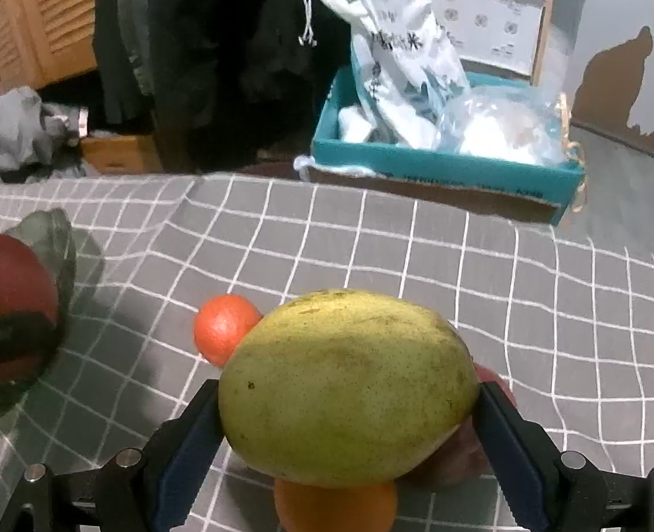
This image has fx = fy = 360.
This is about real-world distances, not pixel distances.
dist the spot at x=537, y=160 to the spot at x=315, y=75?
~0.352m.

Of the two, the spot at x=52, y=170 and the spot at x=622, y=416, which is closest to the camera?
The spot at x=622, y=416.

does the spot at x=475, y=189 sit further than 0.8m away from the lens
No.

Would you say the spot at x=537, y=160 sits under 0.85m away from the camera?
Yes.

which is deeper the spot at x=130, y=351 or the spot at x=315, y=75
The spot at x=315, y=75.

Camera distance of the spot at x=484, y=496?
~0.163m.

